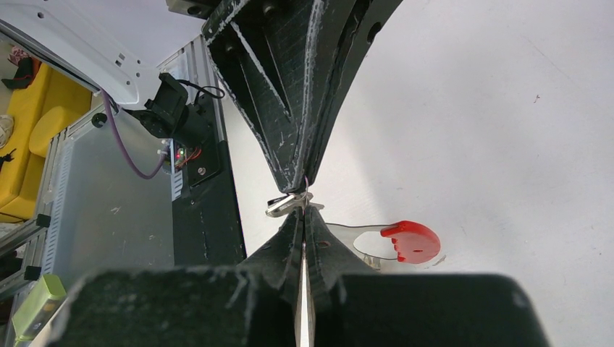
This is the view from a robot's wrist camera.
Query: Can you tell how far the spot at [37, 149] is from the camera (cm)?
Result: approximately 200.7 centimetres
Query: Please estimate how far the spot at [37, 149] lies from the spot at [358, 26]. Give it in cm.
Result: approximately 258.8 centimetres
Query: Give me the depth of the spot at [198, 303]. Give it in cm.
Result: approximately 3.1 centimetres
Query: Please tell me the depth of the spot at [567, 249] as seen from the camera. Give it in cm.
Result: approximately 28.7 centimetres
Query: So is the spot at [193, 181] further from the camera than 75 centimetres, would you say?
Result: nope
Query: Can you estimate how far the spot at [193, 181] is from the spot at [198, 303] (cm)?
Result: approximately 54.8 centimetres
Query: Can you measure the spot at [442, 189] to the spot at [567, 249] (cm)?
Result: approximately 12.4 centimetres
